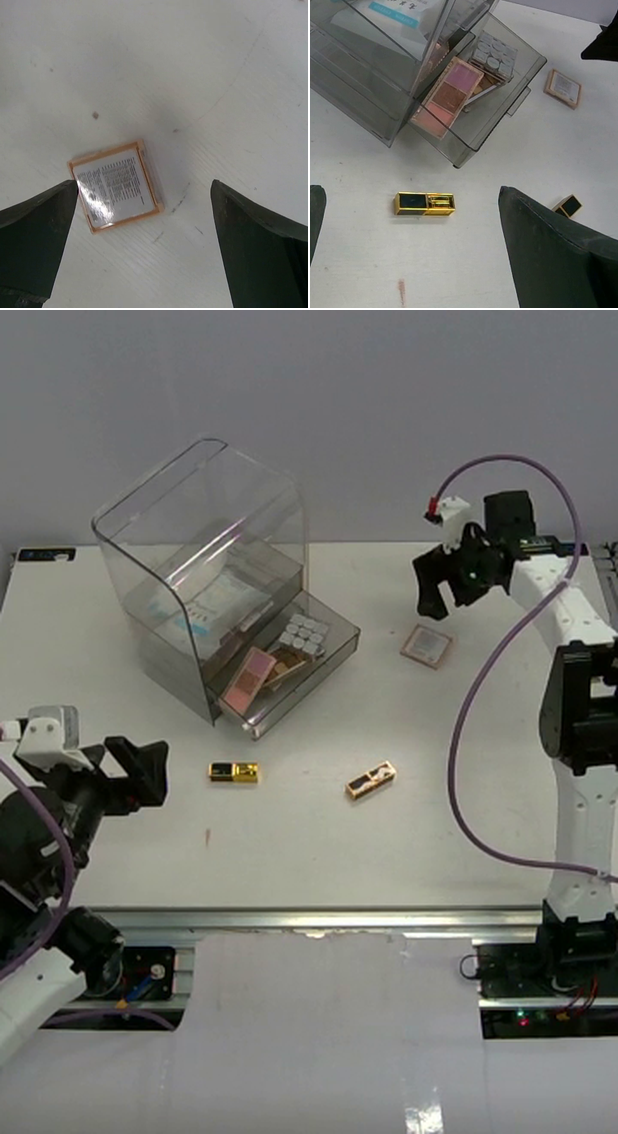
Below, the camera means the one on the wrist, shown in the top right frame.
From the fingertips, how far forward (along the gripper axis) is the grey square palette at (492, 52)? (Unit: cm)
33.2

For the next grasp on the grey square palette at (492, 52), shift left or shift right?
right

